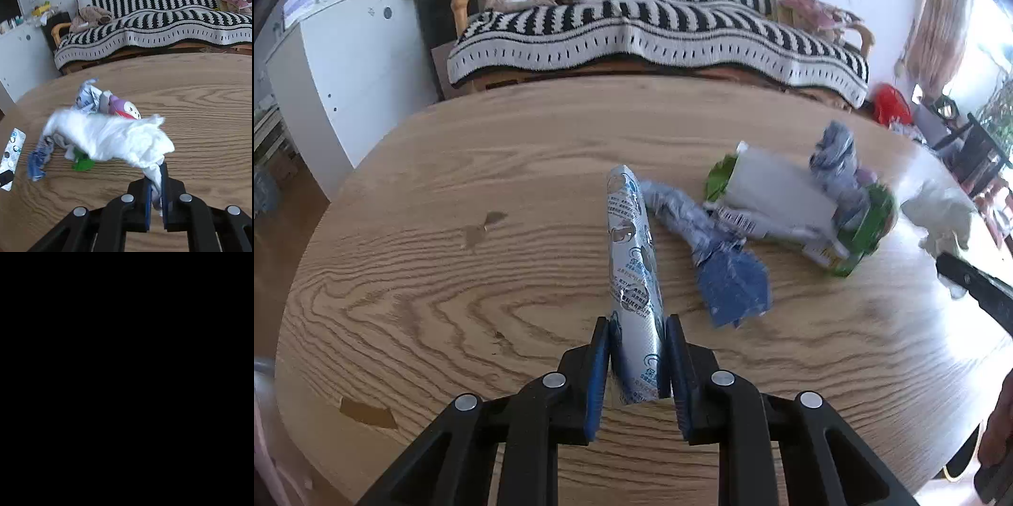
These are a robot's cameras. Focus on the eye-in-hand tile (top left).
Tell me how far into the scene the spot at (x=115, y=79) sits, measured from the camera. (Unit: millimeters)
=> approximately 365 mm
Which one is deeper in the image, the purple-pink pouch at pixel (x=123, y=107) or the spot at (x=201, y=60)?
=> the spot at (x=201, y=60)
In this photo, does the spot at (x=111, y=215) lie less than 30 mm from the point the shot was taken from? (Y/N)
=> N
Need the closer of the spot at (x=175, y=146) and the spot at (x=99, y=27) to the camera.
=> the spot at (x=175, y=146)
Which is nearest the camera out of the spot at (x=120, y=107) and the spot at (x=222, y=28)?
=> the spot at (x=120, y=107)
